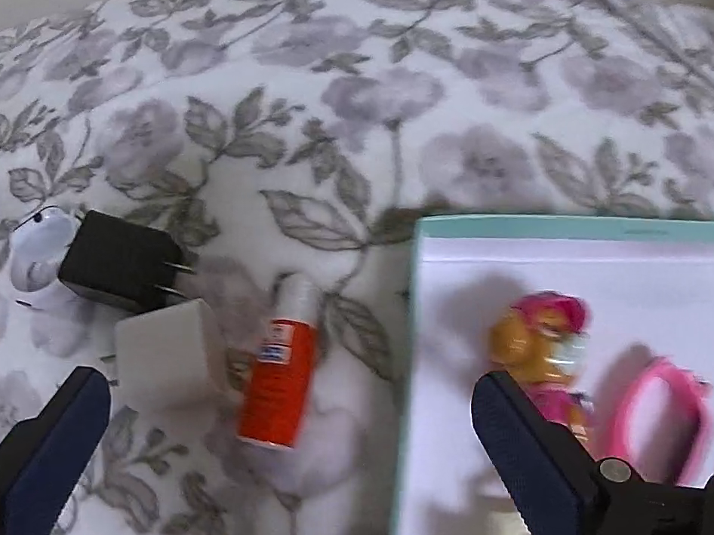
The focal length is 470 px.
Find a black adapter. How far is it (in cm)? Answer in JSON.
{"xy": [121, 263], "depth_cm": 21.2}
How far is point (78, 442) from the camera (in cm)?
8.7
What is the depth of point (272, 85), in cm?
28.5
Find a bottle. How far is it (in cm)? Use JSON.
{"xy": [276, 396], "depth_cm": 17.4}
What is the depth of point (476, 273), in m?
0.197
